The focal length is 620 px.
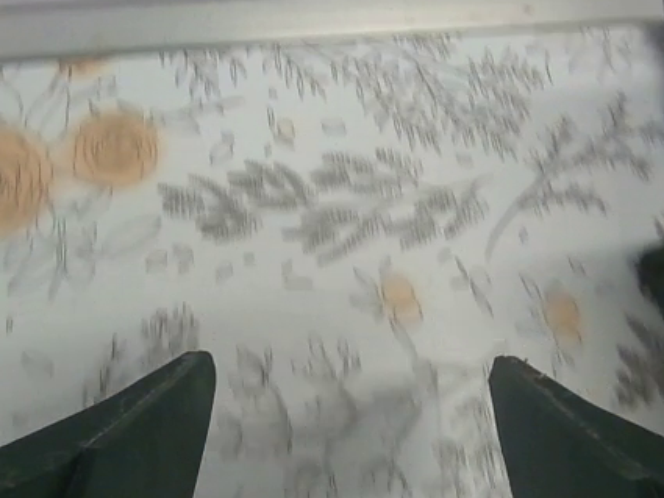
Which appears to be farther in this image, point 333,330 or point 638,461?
point 333,330

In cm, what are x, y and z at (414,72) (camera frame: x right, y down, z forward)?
(3.0, -6.4, 22.6)

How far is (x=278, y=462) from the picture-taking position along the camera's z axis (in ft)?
0.614

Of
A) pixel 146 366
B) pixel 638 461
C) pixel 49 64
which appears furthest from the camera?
pixel 49 64

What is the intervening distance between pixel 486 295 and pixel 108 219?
12.8 cm

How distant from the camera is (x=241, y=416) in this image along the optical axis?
0.622 feet

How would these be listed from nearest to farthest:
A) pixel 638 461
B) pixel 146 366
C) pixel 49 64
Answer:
pixel 638 461, pixel 146 366, pixel 49 64

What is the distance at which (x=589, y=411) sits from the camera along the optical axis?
0.101 meters

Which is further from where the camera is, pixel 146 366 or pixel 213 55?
pixel 213 55

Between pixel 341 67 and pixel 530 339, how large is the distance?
0.381ft

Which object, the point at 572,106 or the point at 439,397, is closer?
the point at 439,397

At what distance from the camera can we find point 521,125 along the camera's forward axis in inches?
8.87

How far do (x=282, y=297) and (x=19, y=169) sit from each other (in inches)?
3.70

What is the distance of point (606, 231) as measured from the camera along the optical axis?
0.218 meters

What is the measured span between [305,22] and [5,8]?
10.5cm

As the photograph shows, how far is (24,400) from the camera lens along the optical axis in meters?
0.185

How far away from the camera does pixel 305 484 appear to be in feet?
0.611

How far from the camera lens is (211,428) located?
0.188m

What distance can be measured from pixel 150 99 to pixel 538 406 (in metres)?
0.163

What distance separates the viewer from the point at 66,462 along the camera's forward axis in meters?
0.081

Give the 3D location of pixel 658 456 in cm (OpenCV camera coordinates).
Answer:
(4.5, 2.9, 8.1)

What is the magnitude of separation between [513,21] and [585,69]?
0.035m

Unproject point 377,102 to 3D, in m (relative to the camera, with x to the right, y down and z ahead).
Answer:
(0.016, -0.052, 0.221)
